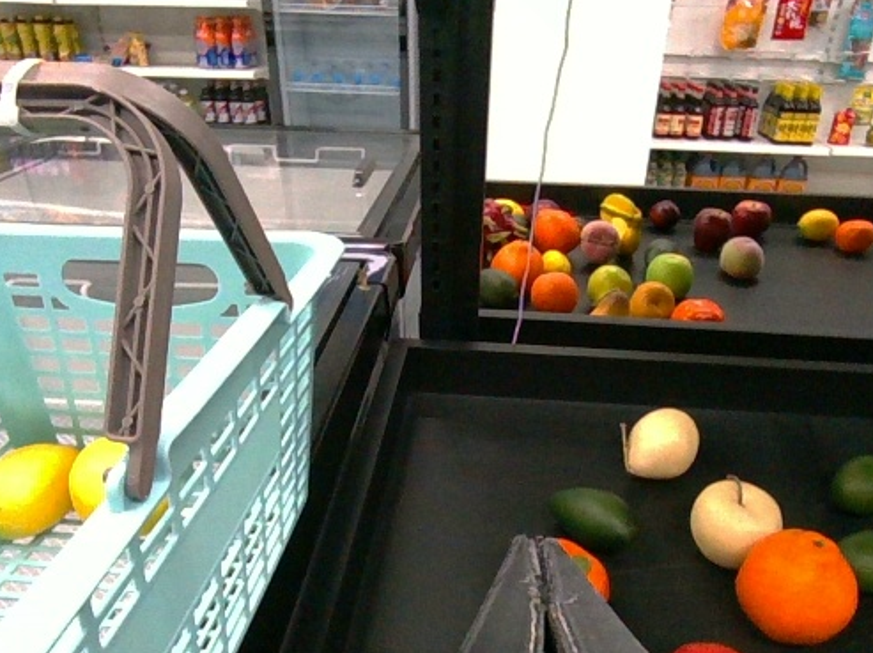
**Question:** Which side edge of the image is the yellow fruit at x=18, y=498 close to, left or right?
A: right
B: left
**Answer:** B: left

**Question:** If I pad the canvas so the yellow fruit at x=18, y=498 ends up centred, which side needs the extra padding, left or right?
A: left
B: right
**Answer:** A: left

